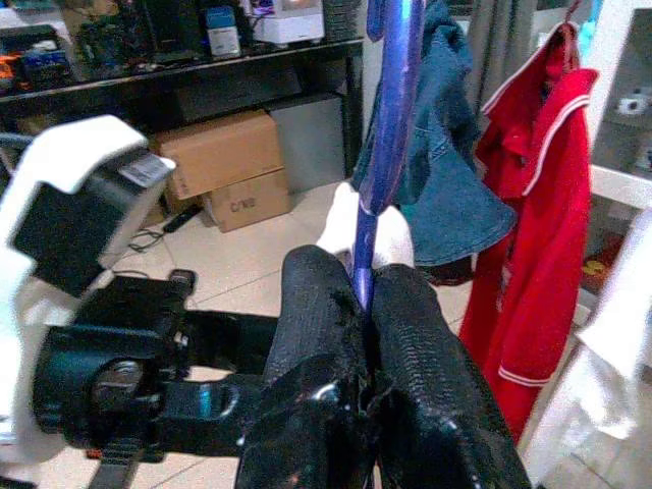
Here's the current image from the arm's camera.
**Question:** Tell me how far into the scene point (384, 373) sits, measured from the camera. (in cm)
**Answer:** 6

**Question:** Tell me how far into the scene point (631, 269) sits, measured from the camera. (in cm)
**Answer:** 41

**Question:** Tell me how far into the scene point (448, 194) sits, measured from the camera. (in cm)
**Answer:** 45

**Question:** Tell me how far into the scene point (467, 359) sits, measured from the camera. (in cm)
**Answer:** 7

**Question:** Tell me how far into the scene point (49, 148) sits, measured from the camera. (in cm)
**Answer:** 11

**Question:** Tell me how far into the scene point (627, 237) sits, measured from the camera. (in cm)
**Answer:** 43

